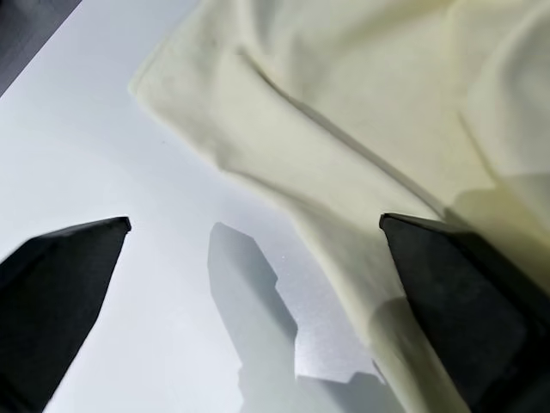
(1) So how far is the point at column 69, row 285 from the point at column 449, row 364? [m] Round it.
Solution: 0.10 m
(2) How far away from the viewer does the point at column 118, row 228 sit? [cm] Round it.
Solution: 10 cm
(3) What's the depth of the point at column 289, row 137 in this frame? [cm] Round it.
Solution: 13 cm
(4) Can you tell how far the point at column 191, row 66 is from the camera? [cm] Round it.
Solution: 17 cm
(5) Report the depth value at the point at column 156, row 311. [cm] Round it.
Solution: 13 cm
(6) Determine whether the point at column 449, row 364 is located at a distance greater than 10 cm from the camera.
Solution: No
